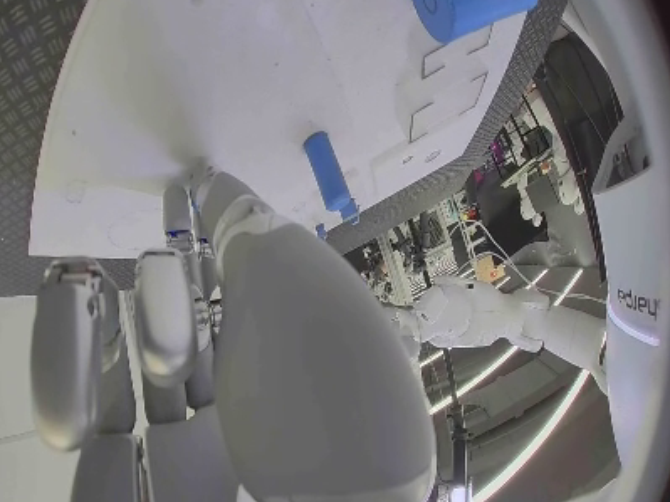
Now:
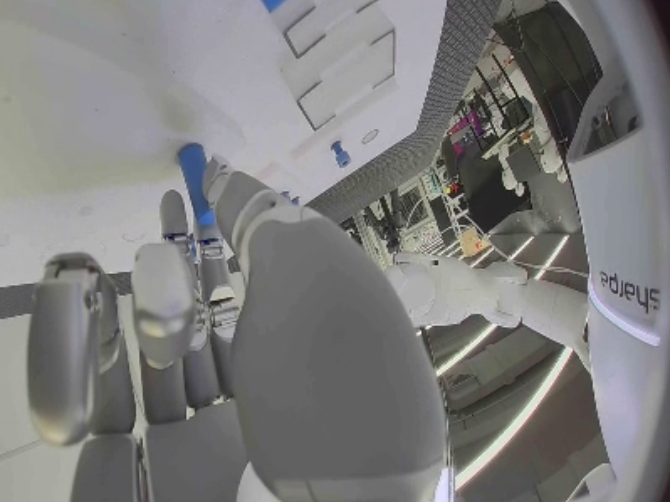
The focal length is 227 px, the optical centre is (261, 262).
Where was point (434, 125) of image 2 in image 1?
[476, 151]
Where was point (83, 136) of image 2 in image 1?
[234, 86]
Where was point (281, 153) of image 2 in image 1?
[366, 160]
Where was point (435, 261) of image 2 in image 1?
[470, 284]
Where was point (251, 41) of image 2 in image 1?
[394, 53]
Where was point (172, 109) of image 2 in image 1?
[318, 92]
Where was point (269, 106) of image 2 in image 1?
[379, 114]
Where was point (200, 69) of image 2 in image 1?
[354, 63]
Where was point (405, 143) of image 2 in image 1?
[450, 165]
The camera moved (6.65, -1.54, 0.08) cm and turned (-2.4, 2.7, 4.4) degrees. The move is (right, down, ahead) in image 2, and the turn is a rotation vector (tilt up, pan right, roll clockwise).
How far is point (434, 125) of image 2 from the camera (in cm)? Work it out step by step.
Match in image 1: (476, 151)
Lens distortion: too large to triangulate
Depth ≈ 28.8 cm
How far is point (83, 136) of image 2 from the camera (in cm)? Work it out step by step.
Match in image 1: (234, 86)
Lens distortion: too large to triangulate
Depth ≈ 8.5 cm
